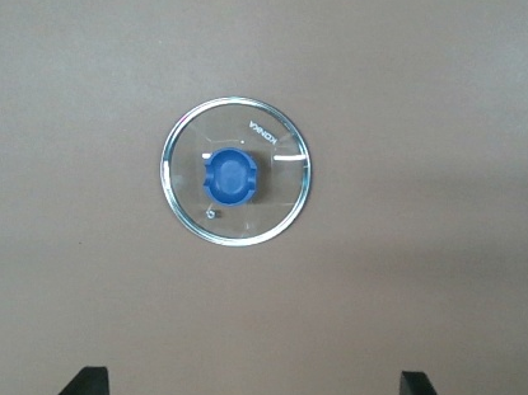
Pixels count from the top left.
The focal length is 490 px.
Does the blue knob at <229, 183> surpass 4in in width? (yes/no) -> No.
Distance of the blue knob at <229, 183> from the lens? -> 52cm.
